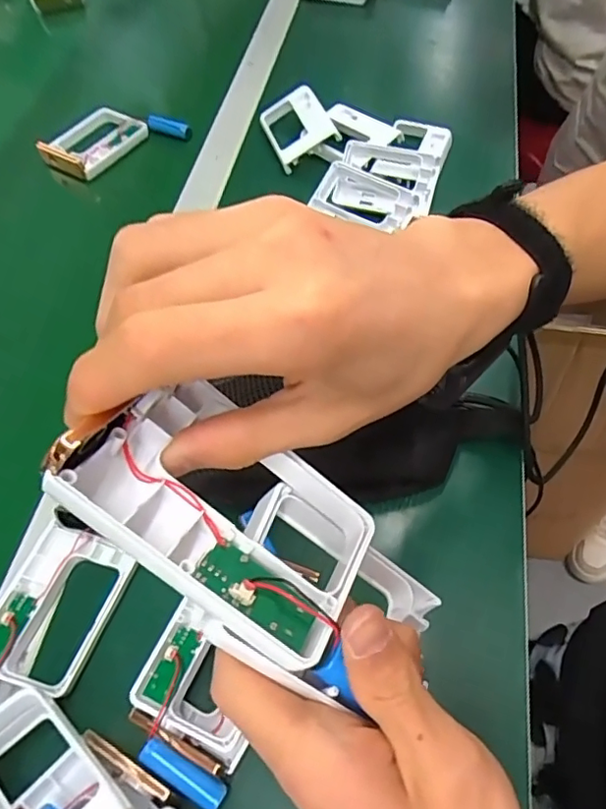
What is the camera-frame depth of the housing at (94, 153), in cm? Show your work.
Edges: (52, 167), (140, 119)
True span across the view ≈ 10.8 cm
Span in the image = √((140 - 52)² + (167 - 119)²) = 100 px
Focal length ≈ 550 px
Depth = focal length · true span / span in the image = 550 · 10.8 / 100 = 59.4 cm
